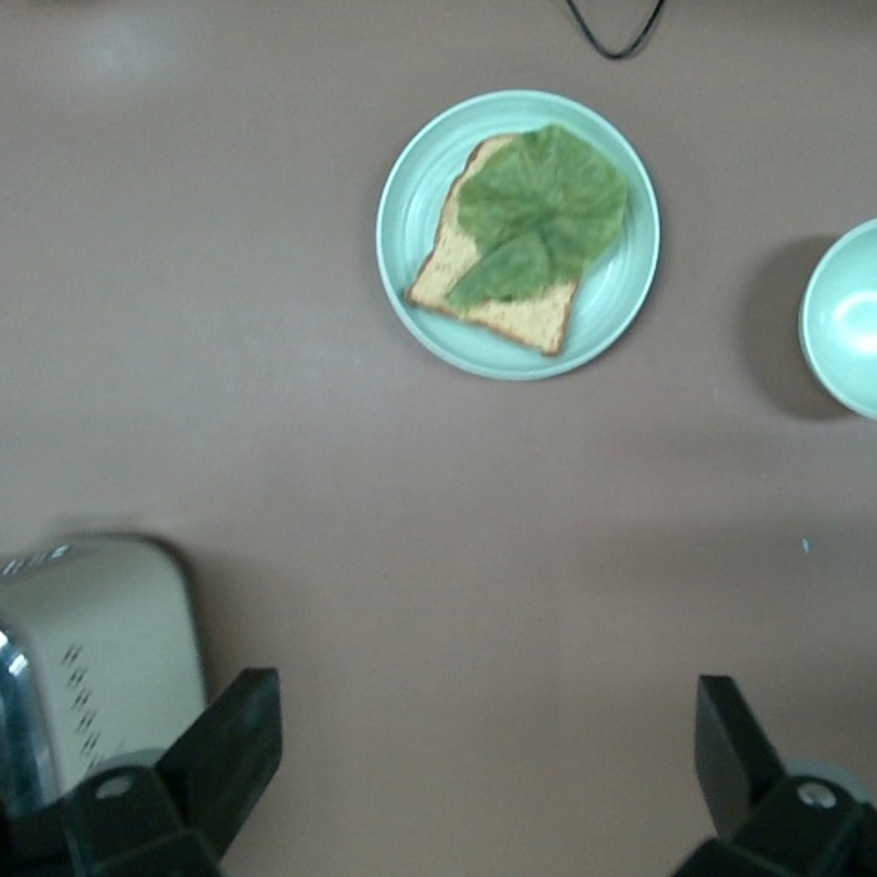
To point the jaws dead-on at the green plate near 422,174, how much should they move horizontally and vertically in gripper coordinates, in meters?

0.070 to the left and 0.226 up

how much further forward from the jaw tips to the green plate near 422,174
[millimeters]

362

